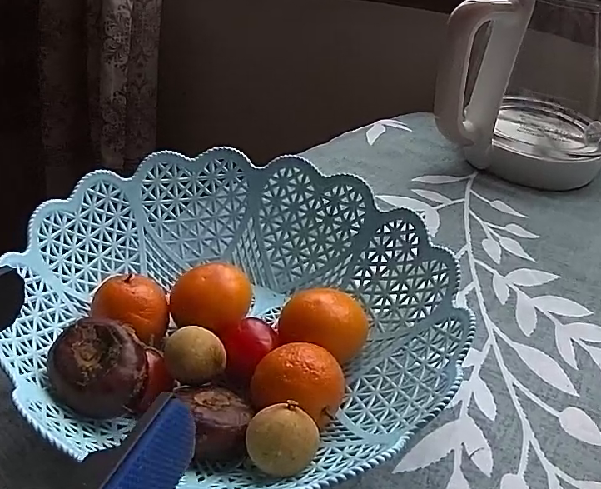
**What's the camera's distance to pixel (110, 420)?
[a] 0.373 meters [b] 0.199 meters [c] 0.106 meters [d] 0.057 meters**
[b] 0.199 meters

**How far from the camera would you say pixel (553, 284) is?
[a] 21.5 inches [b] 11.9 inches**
[b] 11.9 inches

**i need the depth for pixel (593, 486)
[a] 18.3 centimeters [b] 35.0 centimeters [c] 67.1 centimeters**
[a] 18.3 centimeters

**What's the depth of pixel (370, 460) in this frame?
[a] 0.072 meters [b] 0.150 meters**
[b] 0.150 meters

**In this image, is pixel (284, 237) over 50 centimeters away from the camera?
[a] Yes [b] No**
[b] No

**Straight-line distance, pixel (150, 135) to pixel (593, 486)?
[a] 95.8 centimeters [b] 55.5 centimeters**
[a] 95.8 centimeters

